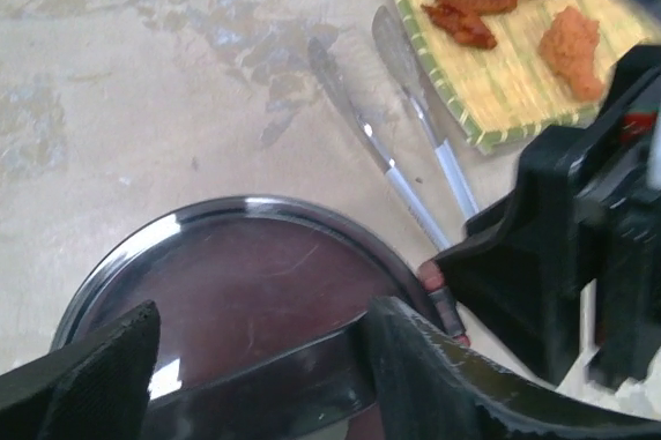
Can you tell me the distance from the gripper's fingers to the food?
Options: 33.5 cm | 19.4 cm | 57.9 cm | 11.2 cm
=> 33.5 cm
